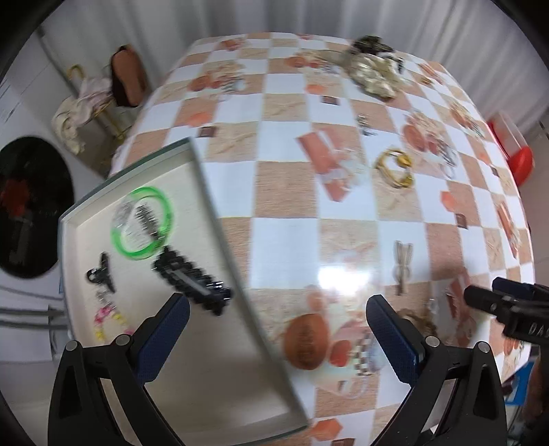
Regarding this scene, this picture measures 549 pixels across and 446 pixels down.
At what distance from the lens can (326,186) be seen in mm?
214

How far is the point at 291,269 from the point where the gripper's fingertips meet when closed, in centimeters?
6.0

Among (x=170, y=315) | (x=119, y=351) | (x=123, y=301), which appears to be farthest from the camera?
(x=123, y=301)

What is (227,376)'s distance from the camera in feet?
0.51

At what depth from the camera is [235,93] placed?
263 mm

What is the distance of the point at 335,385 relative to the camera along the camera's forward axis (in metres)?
0.16

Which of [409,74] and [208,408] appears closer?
[208,408]

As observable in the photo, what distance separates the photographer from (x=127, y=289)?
174 mm

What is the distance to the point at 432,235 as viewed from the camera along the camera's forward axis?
0.645 ft

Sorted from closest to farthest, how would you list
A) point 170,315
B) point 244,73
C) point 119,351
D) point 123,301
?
point 119,351 < point 170,315 < point 123,301 < point 244,73

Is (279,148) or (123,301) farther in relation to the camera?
(279,148)

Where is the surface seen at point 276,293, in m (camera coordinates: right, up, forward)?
(-0.001, -0.053, 0.183)

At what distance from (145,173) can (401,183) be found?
11.69 inches

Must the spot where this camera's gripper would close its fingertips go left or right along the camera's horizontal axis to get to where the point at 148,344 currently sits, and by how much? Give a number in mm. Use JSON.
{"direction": "left", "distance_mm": 50}

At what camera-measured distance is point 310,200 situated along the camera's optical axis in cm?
20.9

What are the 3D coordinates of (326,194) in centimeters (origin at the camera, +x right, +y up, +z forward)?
(5.1, 4.2, 21.1)

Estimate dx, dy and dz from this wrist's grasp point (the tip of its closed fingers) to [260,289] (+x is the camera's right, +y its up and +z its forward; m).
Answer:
(-0.015, -0.014, 0.054)

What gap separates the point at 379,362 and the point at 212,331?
16.2 cm

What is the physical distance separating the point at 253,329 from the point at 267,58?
1.444 ft

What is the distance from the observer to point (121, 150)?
0.24 m

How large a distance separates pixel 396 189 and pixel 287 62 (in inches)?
11.83

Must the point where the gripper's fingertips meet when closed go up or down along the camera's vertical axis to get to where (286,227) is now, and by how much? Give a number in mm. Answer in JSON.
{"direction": "up", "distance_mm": 41}

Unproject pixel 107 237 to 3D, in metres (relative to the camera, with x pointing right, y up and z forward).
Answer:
(-0.200, -0.003, 0.191)

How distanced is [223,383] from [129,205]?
21.4 cm

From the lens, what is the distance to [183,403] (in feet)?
0.47

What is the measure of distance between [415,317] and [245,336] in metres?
0.17
